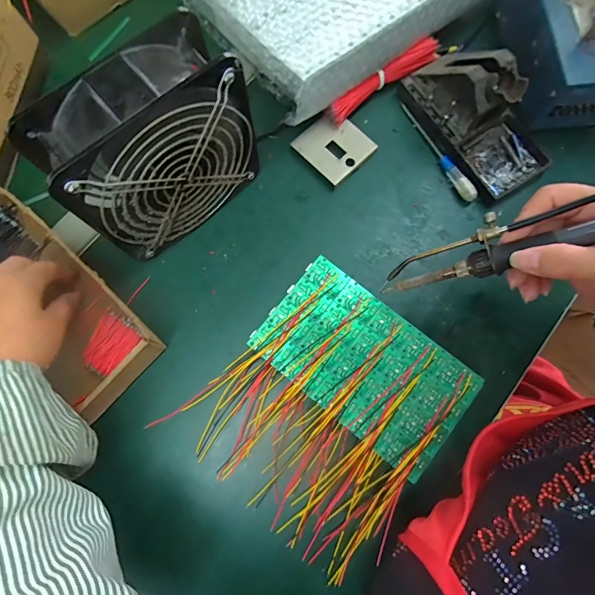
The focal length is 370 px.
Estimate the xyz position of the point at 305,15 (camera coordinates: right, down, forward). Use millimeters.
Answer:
(7, -264, 349)

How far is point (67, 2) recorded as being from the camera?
392 millimetres

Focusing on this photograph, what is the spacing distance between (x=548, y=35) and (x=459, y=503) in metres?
0.412

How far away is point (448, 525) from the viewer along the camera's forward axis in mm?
228

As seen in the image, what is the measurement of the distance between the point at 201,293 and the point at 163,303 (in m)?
0.037

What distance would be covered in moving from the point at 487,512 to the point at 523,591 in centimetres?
4.4

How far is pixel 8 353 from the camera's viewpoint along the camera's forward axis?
0.245 meters

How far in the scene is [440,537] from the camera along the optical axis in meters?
0.224

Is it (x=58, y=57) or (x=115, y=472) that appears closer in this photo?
(x=115, y=472)

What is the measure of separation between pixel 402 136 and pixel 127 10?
35.1cm

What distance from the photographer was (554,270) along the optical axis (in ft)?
0.764

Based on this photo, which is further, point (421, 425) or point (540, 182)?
point (540, 182)

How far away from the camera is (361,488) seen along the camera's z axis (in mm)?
307

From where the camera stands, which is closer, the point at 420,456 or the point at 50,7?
the point at 420,456

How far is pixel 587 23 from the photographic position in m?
0.340

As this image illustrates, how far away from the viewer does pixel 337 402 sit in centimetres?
30.6

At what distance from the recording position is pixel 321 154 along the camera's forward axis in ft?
1.236

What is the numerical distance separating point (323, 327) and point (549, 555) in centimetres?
19.9

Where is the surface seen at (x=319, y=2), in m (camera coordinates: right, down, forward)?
(0.020, -0.280, 0.353)

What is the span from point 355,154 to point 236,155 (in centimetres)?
12.7

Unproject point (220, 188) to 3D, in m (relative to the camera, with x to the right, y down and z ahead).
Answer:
(-0.070, -0.100, 0.340)

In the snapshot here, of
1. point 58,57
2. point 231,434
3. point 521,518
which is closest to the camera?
point 521,518

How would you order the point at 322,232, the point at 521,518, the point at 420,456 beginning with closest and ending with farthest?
the point at 521,518, the point at 420,456, the point at 322,232
